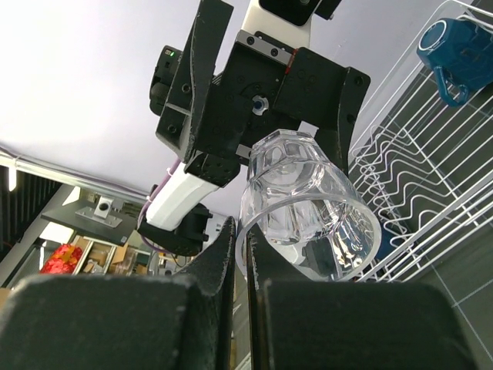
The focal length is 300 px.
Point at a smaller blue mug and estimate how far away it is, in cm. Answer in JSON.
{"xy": [456, 46], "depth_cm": 43.7}
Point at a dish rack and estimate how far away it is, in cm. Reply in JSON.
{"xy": [421, 167], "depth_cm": 56.7}
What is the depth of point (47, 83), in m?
0.705
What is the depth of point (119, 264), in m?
3.757
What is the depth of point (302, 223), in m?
0.156
